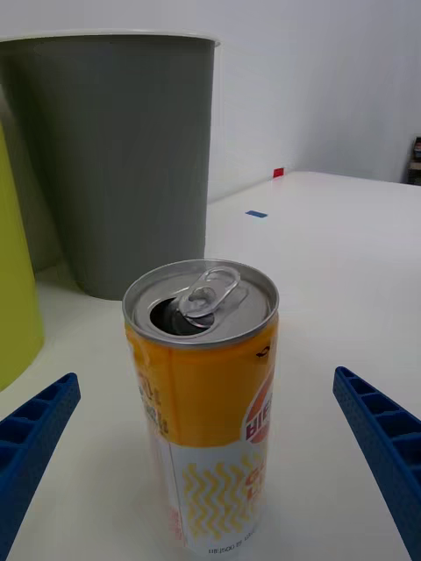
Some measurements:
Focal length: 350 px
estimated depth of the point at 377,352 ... 28.2cm
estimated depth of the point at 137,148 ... 28.2cm
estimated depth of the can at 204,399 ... 10.4cm
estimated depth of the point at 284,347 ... 29.0cm
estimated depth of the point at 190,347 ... 9.5cm
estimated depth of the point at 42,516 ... 18.1cm
